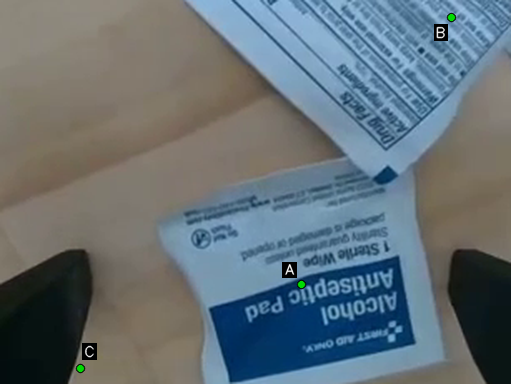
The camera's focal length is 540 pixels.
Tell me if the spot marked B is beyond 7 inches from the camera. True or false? False
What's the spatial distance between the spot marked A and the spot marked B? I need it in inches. 2.1
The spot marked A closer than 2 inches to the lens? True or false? False
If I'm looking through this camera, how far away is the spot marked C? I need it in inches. 4.3
